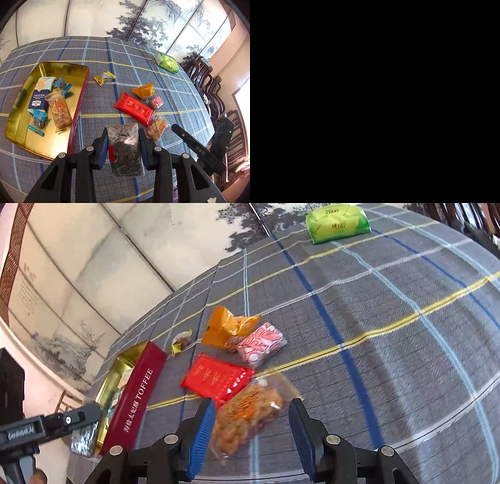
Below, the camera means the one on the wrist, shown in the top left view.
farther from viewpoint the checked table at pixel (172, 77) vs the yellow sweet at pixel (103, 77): The checked table
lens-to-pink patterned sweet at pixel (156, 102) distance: 28.4cm
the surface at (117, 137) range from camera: 9.9cm
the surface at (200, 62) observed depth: 87.4cm
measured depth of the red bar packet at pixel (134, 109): 26.1cm
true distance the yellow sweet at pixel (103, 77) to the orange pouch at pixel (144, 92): 12.7cm
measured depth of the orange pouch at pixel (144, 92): 27.9cm
